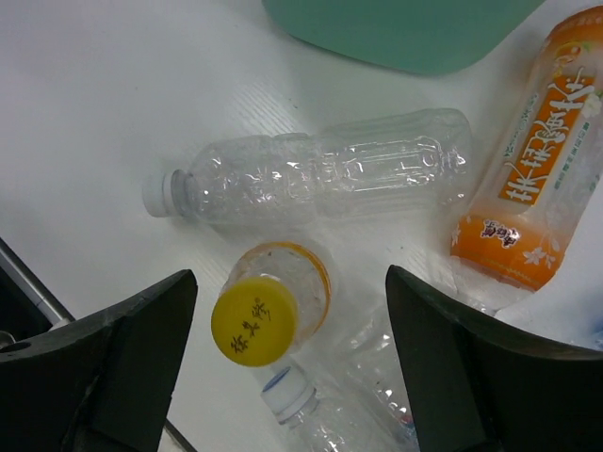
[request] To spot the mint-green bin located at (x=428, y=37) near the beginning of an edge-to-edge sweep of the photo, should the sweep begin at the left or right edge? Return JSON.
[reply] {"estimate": "right"}
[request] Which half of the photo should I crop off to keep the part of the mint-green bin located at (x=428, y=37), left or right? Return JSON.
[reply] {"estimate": "left"}
